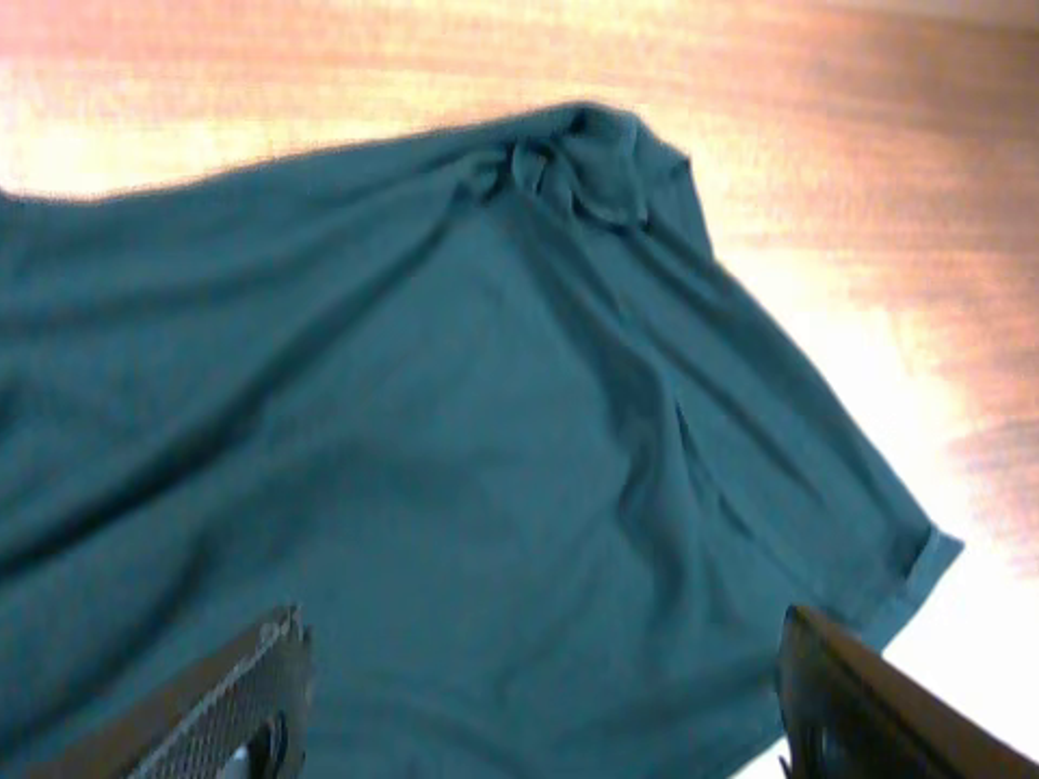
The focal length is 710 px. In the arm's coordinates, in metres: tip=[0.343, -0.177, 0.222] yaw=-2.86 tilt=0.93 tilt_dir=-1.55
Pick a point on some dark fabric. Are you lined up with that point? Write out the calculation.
Dark fabric: at (379, 381)
Spot straight below the gripper: (368, 685)
Offset right in the image ≈ -0.010 m
Offset up in the image ≈ 0.139 m
Image right, in the arm's axes = (cos(yaw), sin(yaw)) = (cos(-2.86), sin(-2.86)) = (-0.961, -0.278)
Image up, in the arm's axes = (-sin(yaw), cos(yaw)) = (0.278, -0.961)
Move = offset right · image right + offset up · image up = -0.010 · (-0.961, -0.278) + 0.139 · (0.278, -0.961) = (0.048, -0.131) m
Goal = tip + move = (0.343, -0.177) + (0.048, -0.131) = (0.391, -0.308) m
Length of the move = √(0.048² + (-0.131)²) = 0.140 m
Lined up (within 0.02 m)? 0.140 ≥ 0.02, so no
